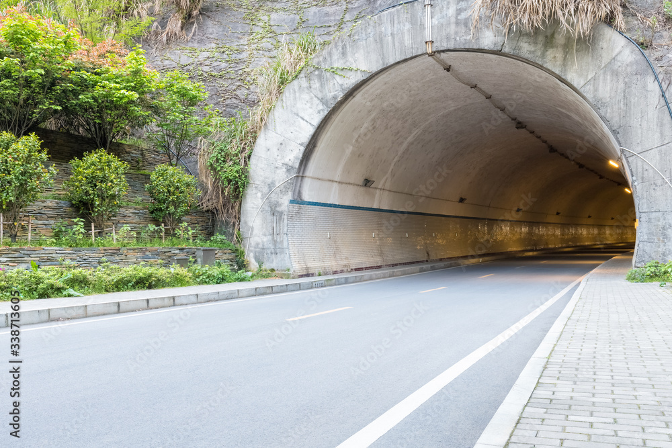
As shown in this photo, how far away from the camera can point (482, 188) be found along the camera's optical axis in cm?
2903

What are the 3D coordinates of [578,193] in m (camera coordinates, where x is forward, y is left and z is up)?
(41.66, -19.39, 2.42)

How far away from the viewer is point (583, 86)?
13.5 metres

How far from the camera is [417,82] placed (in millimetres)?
16688

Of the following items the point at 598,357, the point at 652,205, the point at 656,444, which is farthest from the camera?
the point at 652,205

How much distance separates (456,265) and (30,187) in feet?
59.2

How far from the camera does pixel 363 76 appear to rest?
627 inches

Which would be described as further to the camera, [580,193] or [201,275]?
[580,193]

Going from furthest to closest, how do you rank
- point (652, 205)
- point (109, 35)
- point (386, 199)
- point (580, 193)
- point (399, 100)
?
1. point (580, 193)
2. point (109, 35)
3. point (386, 199)
4. point (399, 100)
5. point (652, 205)

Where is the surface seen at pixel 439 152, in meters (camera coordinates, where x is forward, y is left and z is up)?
(22.56, -4.47, 3.09)

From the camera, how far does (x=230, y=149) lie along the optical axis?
59.3ft

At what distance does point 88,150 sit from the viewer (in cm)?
1989

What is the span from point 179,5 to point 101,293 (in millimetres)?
21674

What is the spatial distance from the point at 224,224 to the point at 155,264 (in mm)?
4399

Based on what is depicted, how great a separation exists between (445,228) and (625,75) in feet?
46.3

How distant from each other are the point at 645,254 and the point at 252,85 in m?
19.1

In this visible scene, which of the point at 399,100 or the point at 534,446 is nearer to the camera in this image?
the point at 534,446

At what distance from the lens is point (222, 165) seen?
59.0 feet

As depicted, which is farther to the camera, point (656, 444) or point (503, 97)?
point (503, 97)

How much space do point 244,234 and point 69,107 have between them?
7.62m

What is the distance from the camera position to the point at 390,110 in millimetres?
17641

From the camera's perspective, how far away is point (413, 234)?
23.5 meters

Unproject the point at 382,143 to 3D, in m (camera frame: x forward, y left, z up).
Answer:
(18.98, -1.70, 2.94)
